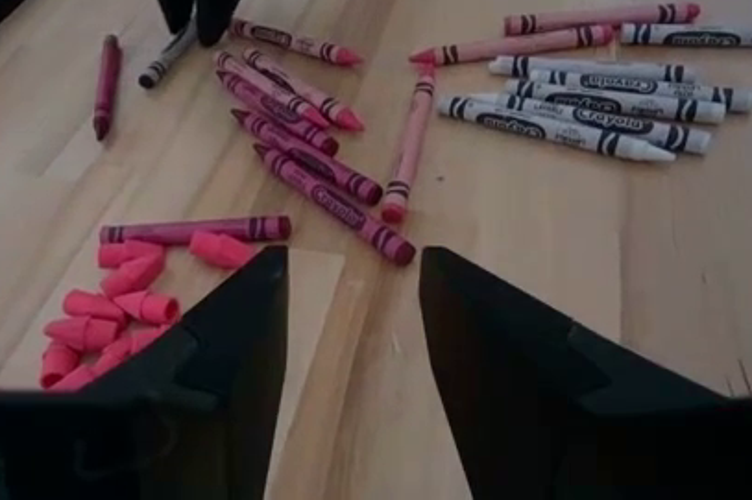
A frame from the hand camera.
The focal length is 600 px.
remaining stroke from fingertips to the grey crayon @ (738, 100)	130 mm
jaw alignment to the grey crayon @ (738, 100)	right by 157 mm; up by 3 mm
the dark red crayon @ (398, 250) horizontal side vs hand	right
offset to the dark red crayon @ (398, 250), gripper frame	right by 22 mm; down by 43 mm; forward by 94 mm
